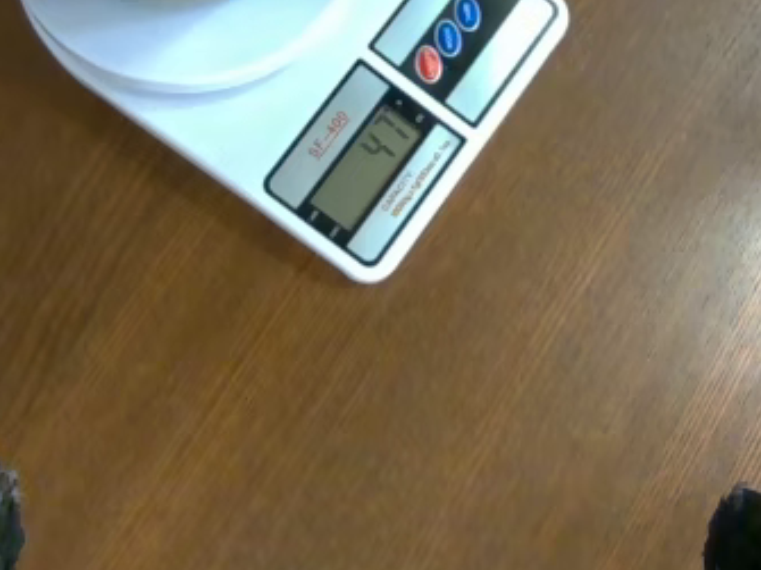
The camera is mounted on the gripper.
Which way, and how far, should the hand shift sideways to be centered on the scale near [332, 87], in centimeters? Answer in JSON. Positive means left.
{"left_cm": 1.7}
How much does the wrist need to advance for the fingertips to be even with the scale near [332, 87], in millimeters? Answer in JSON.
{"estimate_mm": 230}
